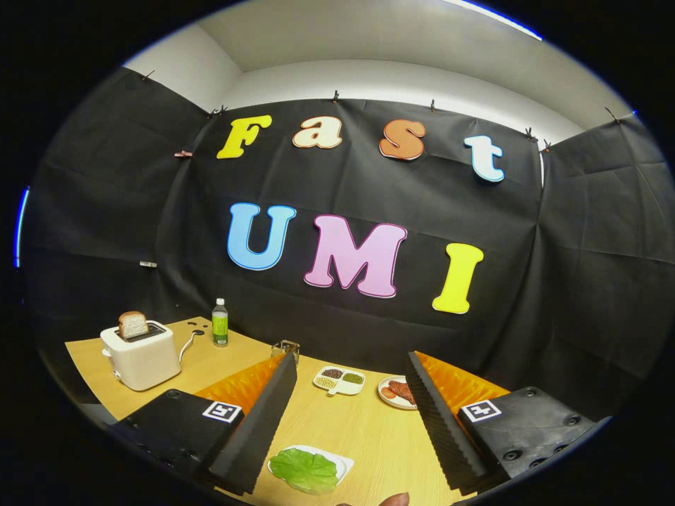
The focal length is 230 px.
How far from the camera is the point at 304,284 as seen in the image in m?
0.881

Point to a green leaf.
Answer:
(305, 470)

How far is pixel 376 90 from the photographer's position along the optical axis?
35.32 inches

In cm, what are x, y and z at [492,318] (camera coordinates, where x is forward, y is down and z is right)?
(72.2, 29.0, 60.4)

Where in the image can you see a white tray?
(342, 462)

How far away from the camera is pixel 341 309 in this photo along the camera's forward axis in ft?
2.772

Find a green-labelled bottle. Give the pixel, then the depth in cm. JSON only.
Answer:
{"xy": [220, 323], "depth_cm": 74.4}

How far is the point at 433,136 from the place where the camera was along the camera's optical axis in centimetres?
81.0

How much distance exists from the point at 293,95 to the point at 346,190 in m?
0.829

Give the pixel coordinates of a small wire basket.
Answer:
(286, 348)

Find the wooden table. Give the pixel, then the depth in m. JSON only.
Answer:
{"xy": [357, 429], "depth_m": 0.395}

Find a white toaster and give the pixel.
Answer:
[141, 354]

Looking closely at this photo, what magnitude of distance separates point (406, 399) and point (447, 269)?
538 mm

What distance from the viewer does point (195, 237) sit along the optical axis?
102.5 centimetres

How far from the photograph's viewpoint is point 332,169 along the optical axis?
2.928ft

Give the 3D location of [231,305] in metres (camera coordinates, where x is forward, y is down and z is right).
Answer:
(0.951, 0.266, -0.487)

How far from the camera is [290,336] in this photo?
0.881m

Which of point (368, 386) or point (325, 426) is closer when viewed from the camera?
point (325, 426)

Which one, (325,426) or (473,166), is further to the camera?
(473,166)

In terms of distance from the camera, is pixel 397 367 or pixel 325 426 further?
pixel 397 367

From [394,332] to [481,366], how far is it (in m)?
0.439

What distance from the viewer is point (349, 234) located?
85.6cm

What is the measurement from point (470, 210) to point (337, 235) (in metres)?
0.530
